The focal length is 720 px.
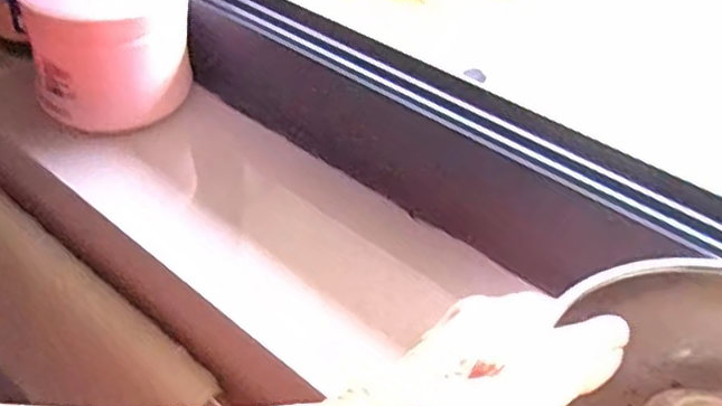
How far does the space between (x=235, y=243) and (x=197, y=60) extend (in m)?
0.14

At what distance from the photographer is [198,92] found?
468mm

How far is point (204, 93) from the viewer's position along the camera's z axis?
47.2cm

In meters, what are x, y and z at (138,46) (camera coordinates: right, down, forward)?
(-0.126, -0.089, 0.386)

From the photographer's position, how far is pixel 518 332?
10.28 inches

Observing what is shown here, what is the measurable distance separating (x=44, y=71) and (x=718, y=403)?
356mm

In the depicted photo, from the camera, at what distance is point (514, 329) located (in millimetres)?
261

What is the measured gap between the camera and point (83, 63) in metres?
0.39

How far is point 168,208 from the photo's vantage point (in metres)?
0.47

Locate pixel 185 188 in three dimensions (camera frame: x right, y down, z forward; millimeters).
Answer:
(-127, -10, 503)

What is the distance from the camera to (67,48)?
37.8 centimetres

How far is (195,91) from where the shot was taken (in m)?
0.47

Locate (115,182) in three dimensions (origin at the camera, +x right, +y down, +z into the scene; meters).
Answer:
(-0.156, -0.012, 0.435)

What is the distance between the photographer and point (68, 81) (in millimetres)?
395
